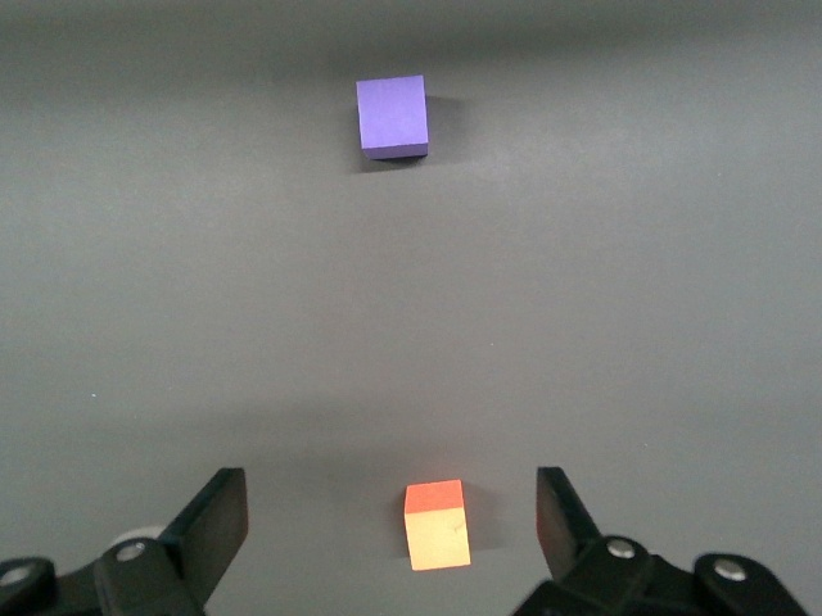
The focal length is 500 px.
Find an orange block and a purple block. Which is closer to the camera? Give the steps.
Orange block: at (434, 506), depth: about 50.6 cm
Purple block: at (392, 103), depth: about 45.3 cm
Depths: 45.3 < 50.6
Closer: purple block
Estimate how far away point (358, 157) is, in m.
0.513
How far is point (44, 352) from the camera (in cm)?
54.9
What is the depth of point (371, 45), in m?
0.498
